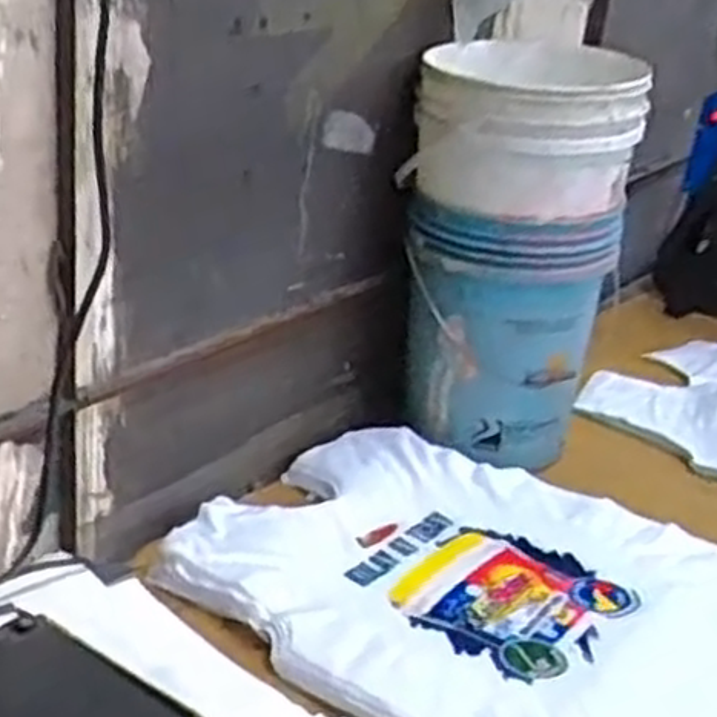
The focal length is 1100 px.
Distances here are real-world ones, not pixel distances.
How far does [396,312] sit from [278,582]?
55.7 centimetres

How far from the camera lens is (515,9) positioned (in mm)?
1910

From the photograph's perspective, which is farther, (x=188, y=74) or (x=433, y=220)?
(x=433, y=220)

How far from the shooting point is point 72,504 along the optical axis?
1286mm

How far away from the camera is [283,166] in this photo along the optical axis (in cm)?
147.6

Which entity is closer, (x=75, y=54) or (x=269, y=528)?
(x=75, y=54)

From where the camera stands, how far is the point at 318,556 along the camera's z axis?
1352 millimetres

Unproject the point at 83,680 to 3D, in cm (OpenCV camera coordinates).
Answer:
(-17.7, 20.9, 68.4)

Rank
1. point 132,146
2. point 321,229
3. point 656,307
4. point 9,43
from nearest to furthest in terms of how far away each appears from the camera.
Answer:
point 9,43
point 132,146
point 321,229
point 656,307

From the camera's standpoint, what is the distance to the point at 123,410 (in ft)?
4.297

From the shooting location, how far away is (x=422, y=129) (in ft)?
5.393

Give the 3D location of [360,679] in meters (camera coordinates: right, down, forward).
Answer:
(0.001, 0.337, 1.139)

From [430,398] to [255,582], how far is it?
0.539 metres

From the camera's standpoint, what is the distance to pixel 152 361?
4.352 feet

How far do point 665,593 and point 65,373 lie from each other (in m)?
0.810

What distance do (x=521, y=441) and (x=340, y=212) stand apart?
430mm

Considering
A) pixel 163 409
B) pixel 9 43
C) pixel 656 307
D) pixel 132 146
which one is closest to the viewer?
pixel 9 43

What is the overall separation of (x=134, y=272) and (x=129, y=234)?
5.0 cm

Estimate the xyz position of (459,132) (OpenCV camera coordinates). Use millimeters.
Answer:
(138, -313, 1577)

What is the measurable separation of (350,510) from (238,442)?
183 mm

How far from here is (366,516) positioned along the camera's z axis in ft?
4.900

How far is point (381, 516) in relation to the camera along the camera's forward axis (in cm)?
150.2

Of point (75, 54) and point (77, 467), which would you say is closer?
point (75, 54)
